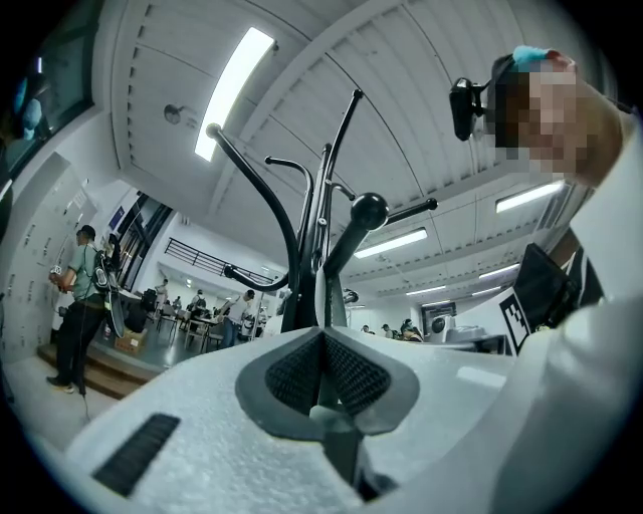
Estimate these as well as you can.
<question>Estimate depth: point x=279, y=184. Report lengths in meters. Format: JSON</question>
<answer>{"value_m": 1.87}</answer>
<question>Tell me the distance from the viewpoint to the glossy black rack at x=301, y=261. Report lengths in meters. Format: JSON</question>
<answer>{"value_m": 0.19}</answer>
